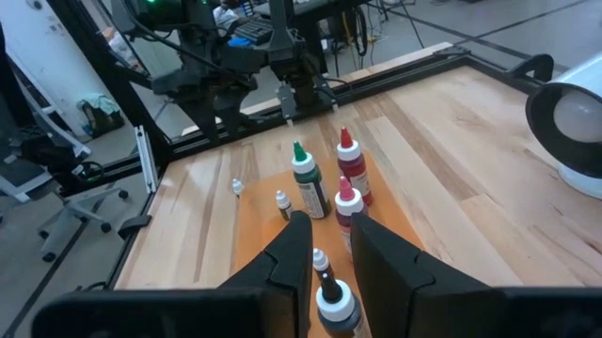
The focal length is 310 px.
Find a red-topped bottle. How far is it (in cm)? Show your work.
Pixel: (352, 162)
Endpoints: (340, 169), (365, 163)
Apparent size = sqrt((365 - 340)^2 + (169 - 163)^2) = 26 px
True size: about 3.2 cm
Distance from the camera = focal length * true size / apparent size = 310 * 3.2 / 26 = 38.2 cm
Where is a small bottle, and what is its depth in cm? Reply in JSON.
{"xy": [340, 306], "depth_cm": 22.3}
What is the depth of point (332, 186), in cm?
48.3
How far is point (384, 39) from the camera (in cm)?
359.4
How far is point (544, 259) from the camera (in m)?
0.300
